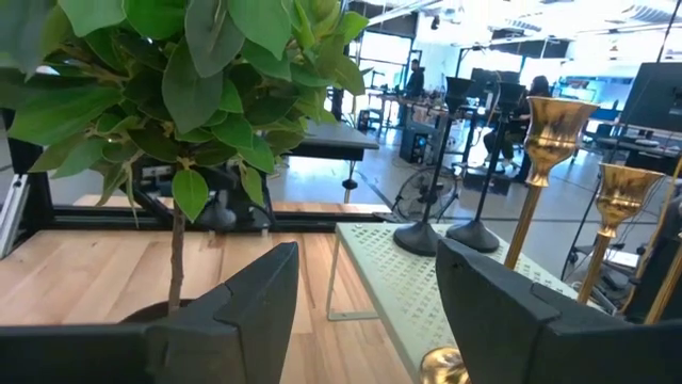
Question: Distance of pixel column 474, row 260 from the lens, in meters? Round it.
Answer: Approximately 0.09 m

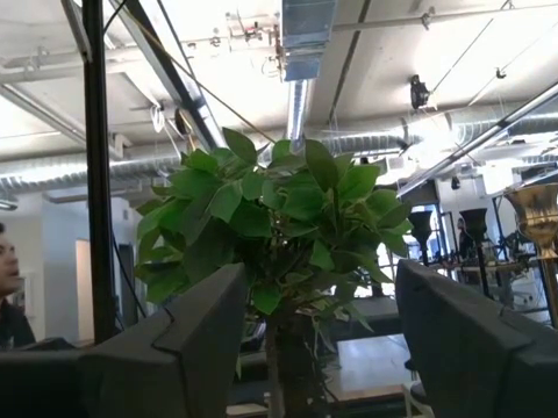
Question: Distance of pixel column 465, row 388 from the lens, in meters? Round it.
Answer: Approximately 0.07 m

